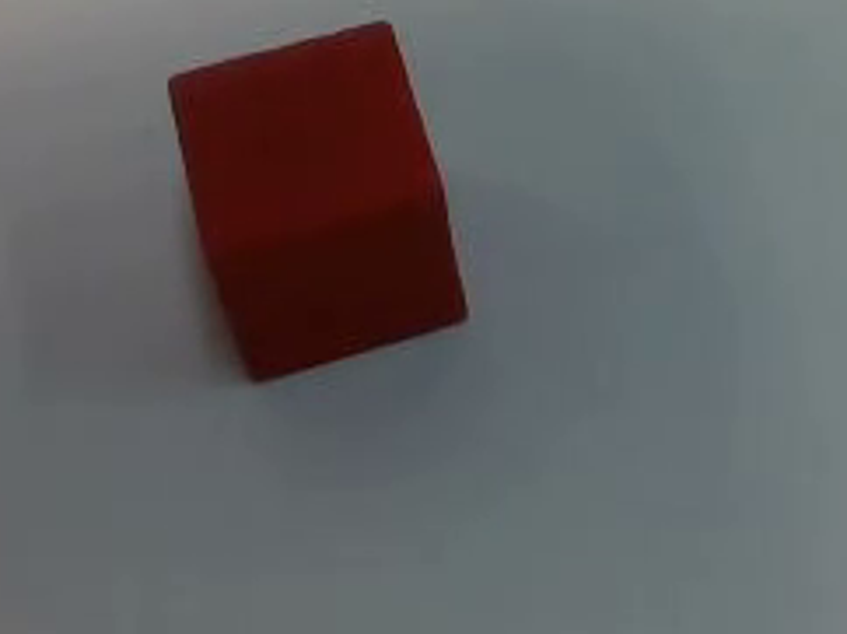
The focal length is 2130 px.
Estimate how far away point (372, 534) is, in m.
0.44
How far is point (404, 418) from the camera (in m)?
0.46
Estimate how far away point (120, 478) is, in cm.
44.9
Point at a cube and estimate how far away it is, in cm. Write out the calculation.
Position in the image: (316, 201)
Edge pixels: (276, 50), (356, 352)
Size in pixels = sqrt((356 - 276)^2 + (352 - 50)^2) = 312 px
Physical size ≈ 6.7 cm
Depth = focal length * physical size / size in pixels = 2130 * 6.7 / 312 = 45.7 cm
